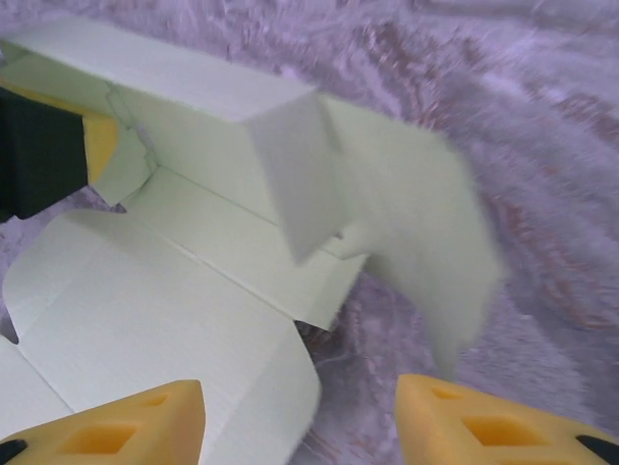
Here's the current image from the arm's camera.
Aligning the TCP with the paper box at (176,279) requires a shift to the left.
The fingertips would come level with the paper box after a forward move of 13.7 centimeters.
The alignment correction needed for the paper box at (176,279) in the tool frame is 7.1 centimeters left and 4.8 centimeters down.
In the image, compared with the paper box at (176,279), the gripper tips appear lower.
